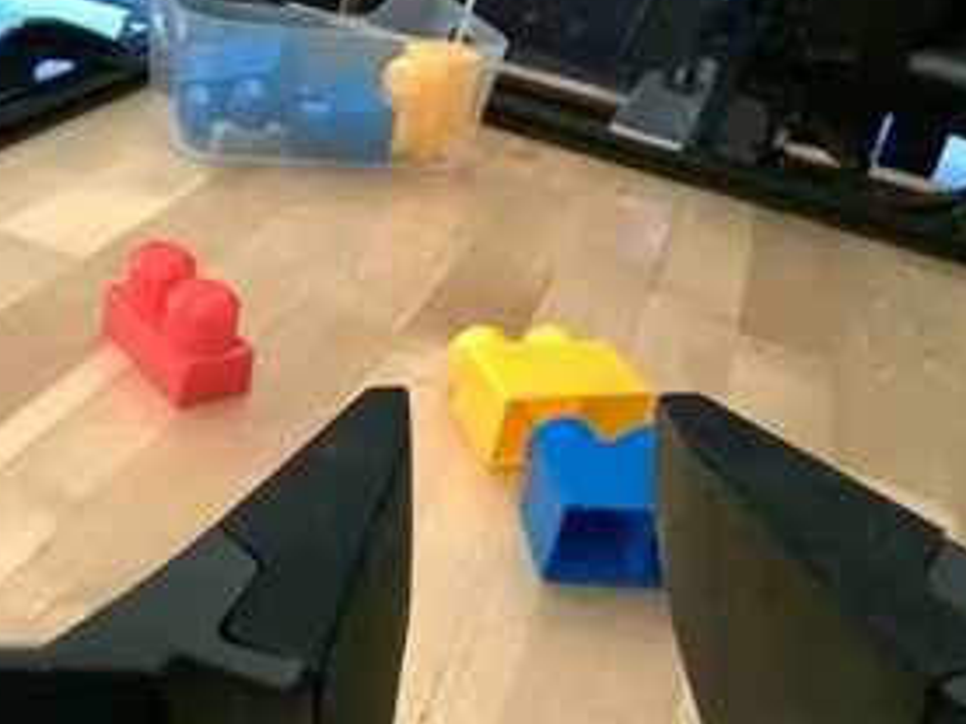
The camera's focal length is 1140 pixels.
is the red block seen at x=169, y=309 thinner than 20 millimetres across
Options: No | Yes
No

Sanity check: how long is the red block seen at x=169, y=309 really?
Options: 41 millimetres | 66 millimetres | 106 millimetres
66 millimetres

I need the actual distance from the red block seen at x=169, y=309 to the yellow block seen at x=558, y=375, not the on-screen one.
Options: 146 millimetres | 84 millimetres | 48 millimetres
146 millimetres

